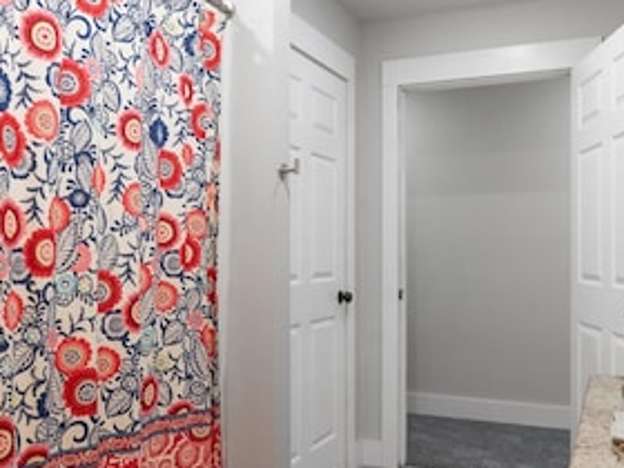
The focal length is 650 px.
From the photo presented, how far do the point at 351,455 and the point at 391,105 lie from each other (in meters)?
1.82

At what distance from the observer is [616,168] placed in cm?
254

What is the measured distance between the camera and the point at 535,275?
4154 millimetres

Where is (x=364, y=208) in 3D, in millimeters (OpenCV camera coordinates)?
(279, -130, 3449)

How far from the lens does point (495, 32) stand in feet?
10.5

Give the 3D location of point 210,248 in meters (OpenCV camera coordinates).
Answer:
(-0.32, 0.05, 2.08)

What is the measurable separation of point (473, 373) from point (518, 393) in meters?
0.31

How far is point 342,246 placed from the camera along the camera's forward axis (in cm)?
328

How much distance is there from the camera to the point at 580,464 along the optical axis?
1.09 meters

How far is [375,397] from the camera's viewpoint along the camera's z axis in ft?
11.2

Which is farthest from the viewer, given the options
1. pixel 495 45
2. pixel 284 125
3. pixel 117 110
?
pixel 495 45

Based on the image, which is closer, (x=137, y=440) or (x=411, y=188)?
(x=137, y=440)

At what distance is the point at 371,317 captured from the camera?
342cm

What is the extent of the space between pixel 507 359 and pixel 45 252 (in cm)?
344

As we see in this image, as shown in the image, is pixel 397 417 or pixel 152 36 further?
pixel 397 417

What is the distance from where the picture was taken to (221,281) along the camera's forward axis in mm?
2160

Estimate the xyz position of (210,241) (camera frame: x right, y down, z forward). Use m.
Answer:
(-0.32, 0.03, 2.08)

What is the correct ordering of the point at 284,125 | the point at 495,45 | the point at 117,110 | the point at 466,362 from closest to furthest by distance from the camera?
the point at 117,110 < the point at 284,125 < the point at 495,45 < the point at 466,362

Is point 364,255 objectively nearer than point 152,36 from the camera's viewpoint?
No

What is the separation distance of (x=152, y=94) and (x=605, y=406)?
1.40m

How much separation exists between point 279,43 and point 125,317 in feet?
3.37

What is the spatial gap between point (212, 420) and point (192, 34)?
1190 mm

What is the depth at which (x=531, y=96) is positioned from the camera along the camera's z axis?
4164 millimetres
